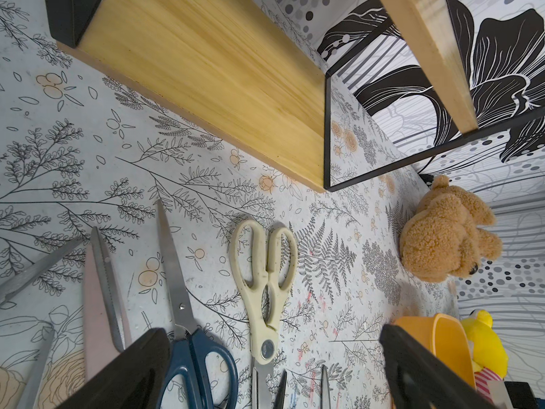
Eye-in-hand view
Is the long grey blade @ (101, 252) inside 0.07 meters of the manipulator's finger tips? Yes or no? No
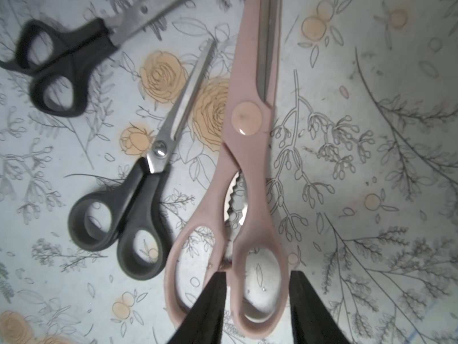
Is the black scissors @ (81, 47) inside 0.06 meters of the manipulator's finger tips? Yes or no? No
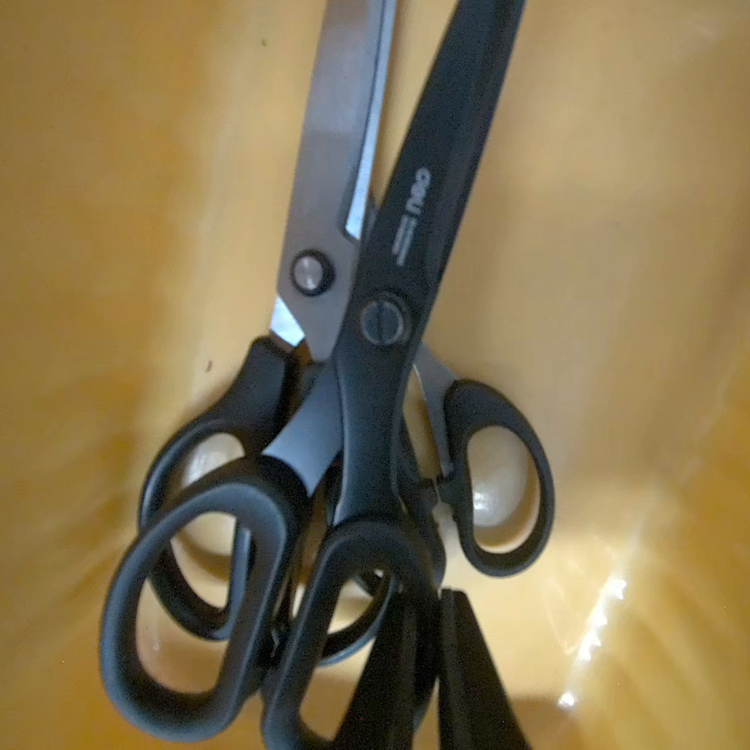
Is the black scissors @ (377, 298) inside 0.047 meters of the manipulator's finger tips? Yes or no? No
